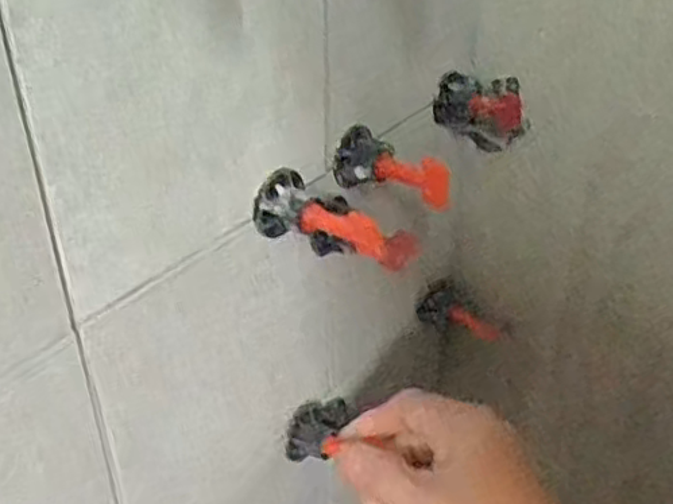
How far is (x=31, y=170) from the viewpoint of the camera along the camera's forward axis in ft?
0.815

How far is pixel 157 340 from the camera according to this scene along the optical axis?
12.70 inches

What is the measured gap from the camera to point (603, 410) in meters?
0.565

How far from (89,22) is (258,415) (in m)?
0.222

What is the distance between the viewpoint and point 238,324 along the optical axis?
36.5 centimetres

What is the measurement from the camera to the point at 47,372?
0.279 meters

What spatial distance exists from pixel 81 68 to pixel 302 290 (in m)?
0.181

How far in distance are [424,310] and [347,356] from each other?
0.090m

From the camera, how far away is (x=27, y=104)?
0.788ft

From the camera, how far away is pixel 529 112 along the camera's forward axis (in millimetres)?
481

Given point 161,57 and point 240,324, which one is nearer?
point 161,57

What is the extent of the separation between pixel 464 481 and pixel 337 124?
0.180 metres

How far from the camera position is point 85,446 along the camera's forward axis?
307 mm

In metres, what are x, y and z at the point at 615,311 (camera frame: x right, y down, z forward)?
(0.190, 0.041, 0.518)

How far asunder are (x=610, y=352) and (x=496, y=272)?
9.7cm

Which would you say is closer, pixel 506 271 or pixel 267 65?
pixel 267 65

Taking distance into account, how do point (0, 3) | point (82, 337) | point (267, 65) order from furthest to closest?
point (267, 65), point (82, 337), point (0, 3)

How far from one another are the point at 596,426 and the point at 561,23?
0.302 m

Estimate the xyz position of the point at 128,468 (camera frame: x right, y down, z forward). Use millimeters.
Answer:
(-88, 92, 333)

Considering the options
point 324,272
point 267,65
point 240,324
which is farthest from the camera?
point 324,272

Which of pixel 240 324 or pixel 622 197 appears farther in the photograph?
pixel 622 197

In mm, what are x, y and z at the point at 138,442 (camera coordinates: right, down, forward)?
(-84, 81, 332)

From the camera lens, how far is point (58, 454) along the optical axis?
29.5cm
